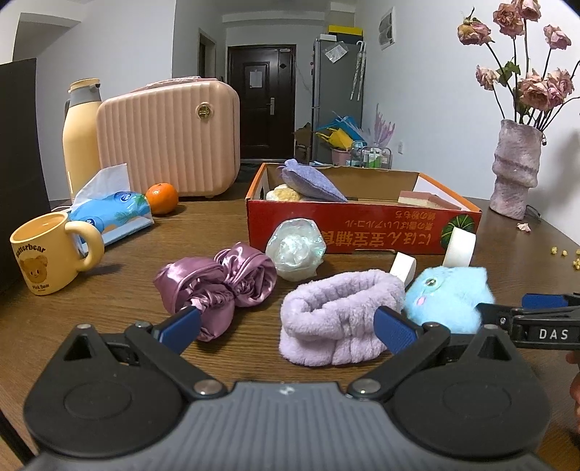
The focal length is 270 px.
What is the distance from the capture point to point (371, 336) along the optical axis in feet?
0.615

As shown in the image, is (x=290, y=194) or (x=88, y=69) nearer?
(x=290, y=194)

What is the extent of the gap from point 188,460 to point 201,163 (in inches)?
20.06

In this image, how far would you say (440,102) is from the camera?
115.3 cm

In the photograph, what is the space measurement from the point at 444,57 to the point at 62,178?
4060 millimetres

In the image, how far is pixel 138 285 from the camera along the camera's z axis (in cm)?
27.5

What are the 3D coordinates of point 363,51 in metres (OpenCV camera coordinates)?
(0.833, -2.114, 2.386)

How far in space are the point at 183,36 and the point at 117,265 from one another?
3064 mm

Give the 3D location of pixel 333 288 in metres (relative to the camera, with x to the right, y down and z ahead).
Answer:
(0.035, 0.036, 0.208)

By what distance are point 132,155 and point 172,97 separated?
145mm

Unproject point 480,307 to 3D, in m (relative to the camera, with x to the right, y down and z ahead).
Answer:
(0.162, 0.055, 0.181)

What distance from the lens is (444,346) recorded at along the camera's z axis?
0.080 metres

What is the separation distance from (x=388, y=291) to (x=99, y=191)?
0.427 m

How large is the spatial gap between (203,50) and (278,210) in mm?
4053

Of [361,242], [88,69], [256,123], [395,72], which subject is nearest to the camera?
[361,242]

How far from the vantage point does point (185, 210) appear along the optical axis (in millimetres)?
478

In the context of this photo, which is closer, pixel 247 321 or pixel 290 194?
pixel 247 321

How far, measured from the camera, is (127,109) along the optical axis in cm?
42.3

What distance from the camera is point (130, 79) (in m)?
2.104

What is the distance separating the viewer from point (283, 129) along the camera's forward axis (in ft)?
14.820

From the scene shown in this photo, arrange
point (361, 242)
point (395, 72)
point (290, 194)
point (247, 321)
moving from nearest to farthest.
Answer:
point (247, 321) < point (361, 242) < point (290, 194) < point (395, 72)

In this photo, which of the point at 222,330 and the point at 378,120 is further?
the point at 378,120

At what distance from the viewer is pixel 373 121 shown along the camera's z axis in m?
2.373
